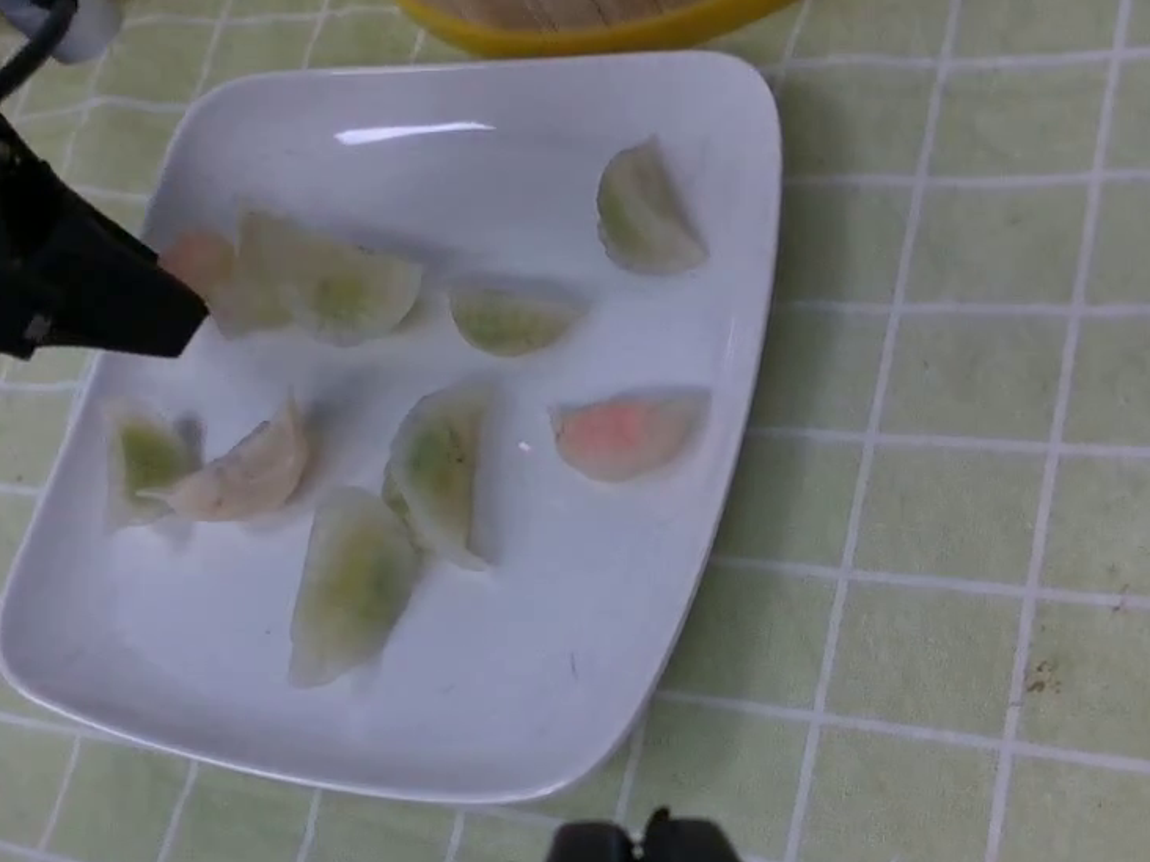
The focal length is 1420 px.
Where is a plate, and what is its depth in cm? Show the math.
Position in the image: (437, 162)
Endpoints: (292, 780), (513, 63)
Apparent size = sqrt((513 - 292)**2 + (780 - 63)**2) = 750 px
Physical size ~ 24.1 cm
Distance = focal length * physical size / apparent size = 1420 * 24.1 / 750 = 45.6 cm
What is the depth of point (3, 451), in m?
0.523
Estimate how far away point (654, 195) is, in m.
0.431
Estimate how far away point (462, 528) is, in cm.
41.6
